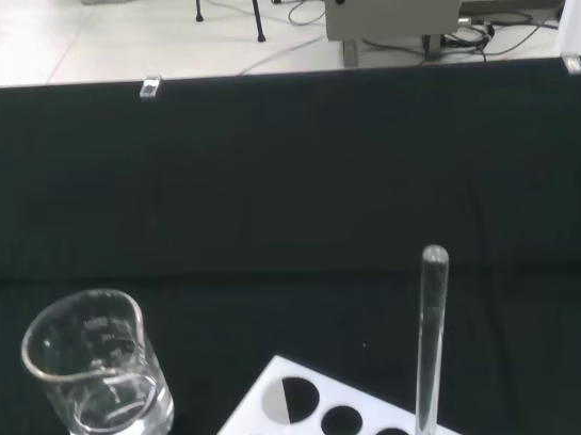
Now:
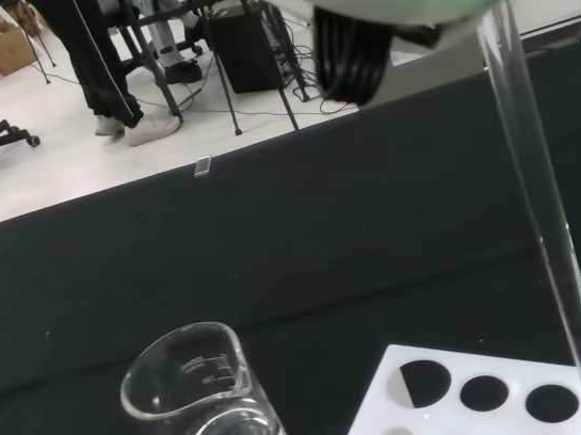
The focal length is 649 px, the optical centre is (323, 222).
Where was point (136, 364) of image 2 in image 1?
[41, 319]
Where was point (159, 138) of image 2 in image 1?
[115, 2]
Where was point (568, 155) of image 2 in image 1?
[490, 178]
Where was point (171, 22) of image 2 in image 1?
out of view
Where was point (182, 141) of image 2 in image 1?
[139, 12]
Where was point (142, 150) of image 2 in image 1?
[94, 12]
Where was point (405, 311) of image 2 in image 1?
[305, 299]
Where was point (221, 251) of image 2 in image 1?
[149, 189]
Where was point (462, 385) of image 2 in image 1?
[326, 410]
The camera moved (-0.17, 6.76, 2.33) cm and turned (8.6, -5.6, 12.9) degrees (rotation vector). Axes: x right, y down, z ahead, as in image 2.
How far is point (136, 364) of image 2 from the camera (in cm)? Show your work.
Same point in image 1: (41, 319)
Lens distortion: small
Corrected for the turn = (41, 319) rotated by (-8.6, 5.6, -12.9) degrees = (143, 470)
Shift in y = 470 - 364 = 106 px
Pixels from centre = 470 - 222 = 248 px
Depth = (focal length × move down - pixels from centre × move ahead) / shift = (649 × 6.76 - 248 × 2.33) / 106 = (4387.24 - 577.84) / 106 = 3809.4 / 106 = 35.9 cm
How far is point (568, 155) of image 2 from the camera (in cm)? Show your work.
Same point in image 1: (490, 178)
Lens distortion: small
Corrected for the turn = (490, 178) rotated by (-8.6, 5.6, -12.9) degrees = (555, 231)
Shift in y = 231 - 155 = 76 px
Pixels from centre = 231 - 222 = 9 px
Depth = (focal length × move down - pixels from centre × move ahead) / shift = (649 × 6.76 - 9 × 2.33) / 76 = (4387.24 - 20.97) / 76 = 4366.27 / 76 = 57.5 cm
